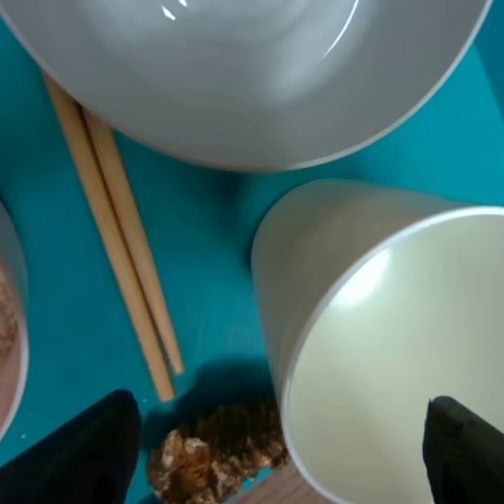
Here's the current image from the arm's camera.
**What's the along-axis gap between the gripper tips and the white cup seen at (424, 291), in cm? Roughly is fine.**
Still 7 cm.

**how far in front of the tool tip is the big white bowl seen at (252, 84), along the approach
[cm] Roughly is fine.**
About 8 cm.

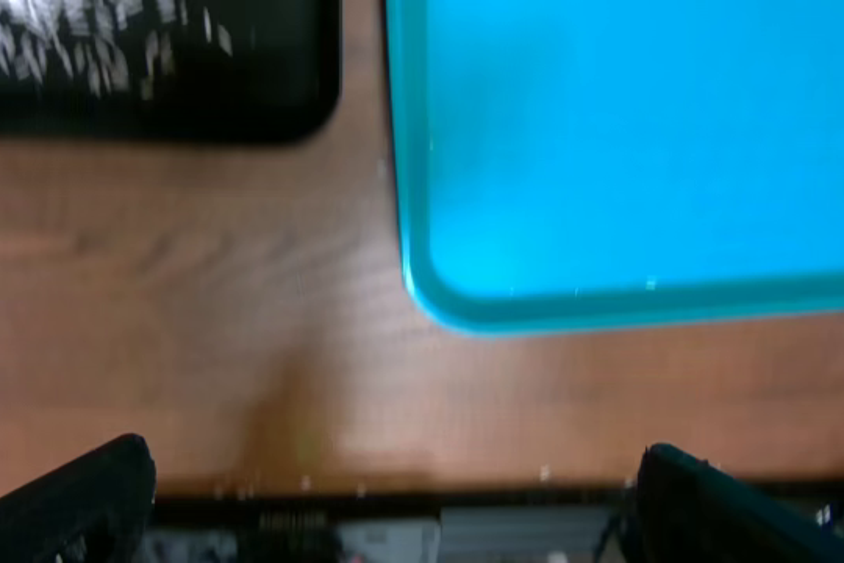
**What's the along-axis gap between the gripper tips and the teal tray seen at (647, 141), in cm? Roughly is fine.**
Still 17 cm.

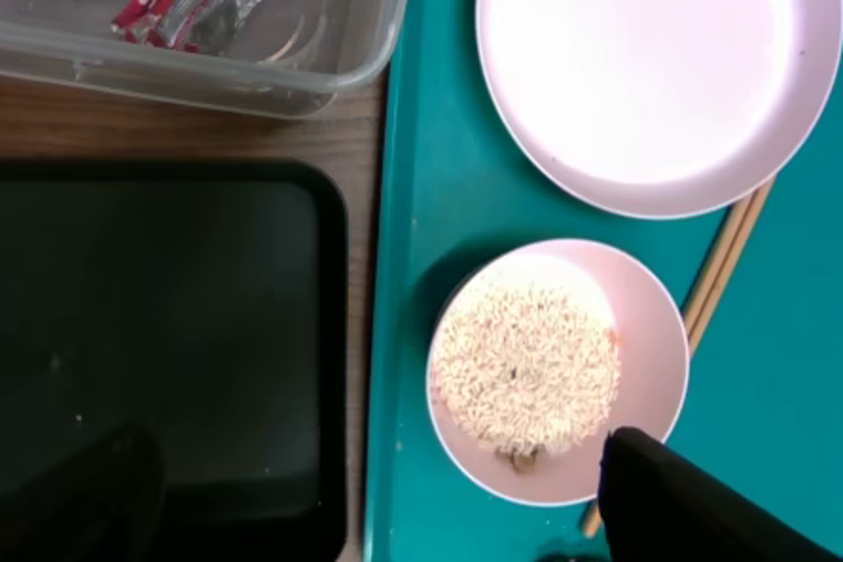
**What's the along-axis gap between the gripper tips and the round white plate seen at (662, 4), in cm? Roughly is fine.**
Still 26 cm.

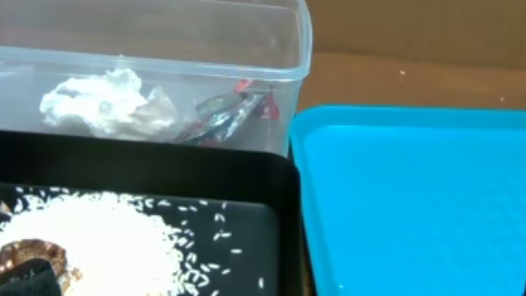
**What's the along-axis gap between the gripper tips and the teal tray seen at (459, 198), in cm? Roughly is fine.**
Still 25 cm.

